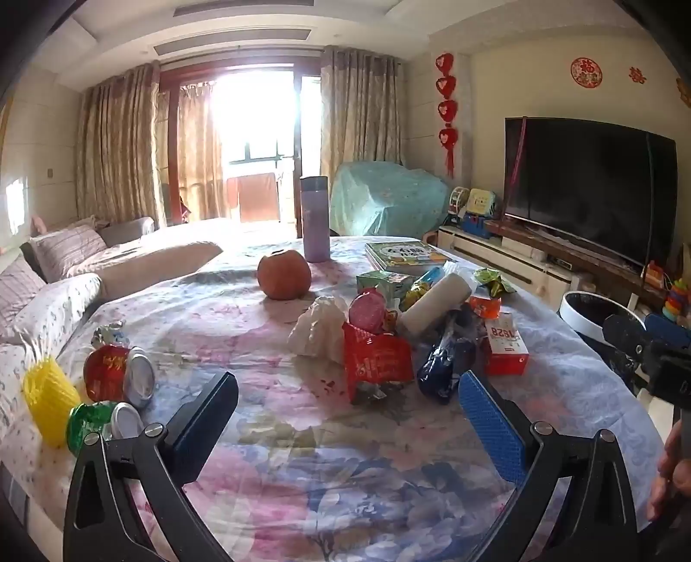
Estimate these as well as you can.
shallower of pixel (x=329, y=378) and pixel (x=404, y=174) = pixel (x=329, y=378)
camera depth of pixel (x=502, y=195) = 1.68 metres
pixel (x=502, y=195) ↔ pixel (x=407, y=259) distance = 1.66 metres
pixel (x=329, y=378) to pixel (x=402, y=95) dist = 3.07 metres
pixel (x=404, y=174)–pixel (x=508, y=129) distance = 1.03 metres
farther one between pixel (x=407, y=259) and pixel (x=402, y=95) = pixel (x=402, y=95)
